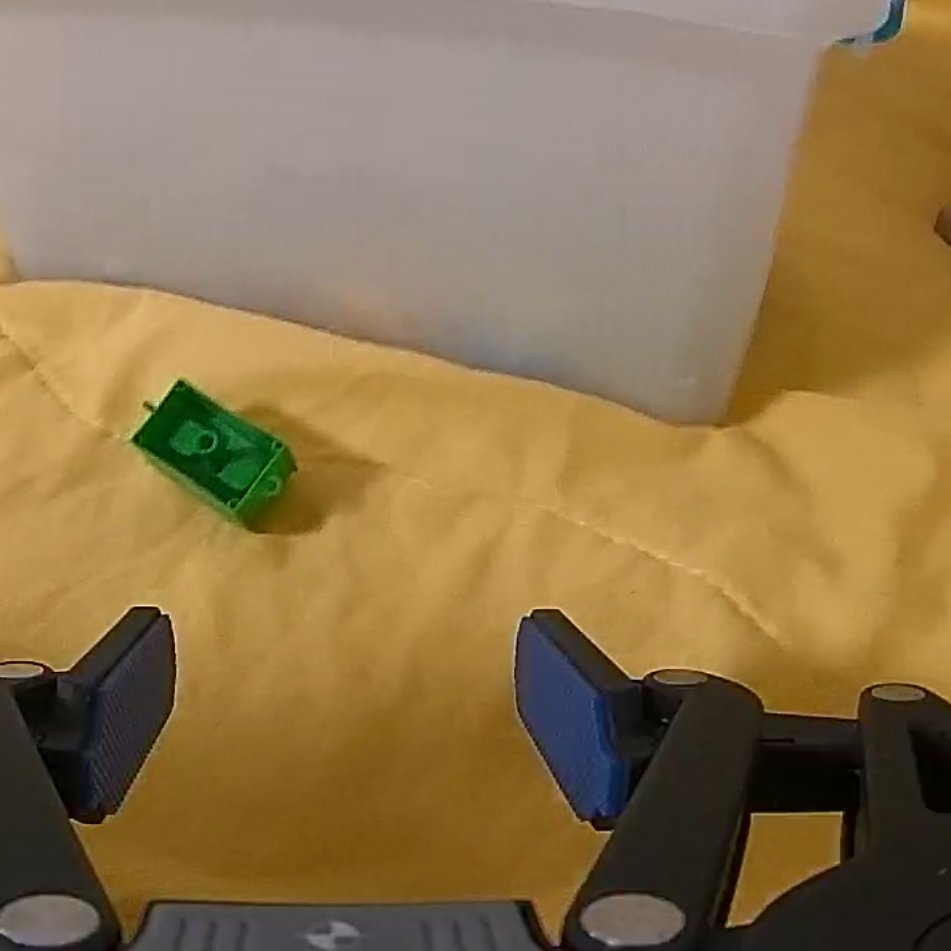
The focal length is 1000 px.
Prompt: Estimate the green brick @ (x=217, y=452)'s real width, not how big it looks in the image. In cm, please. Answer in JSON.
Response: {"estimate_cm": 2.3}

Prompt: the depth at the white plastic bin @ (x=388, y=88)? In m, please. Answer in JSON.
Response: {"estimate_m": 0.213}

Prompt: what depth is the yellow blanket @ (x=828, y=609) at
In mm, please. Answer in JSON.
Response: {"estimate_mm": 206}

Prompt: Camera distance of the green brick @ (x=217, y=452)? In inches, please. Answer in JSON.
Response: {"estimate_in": 9.6}

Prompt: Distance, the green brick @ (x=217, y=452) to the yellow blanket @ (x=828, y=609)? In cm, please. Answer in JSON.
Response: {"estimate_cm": 15.1}

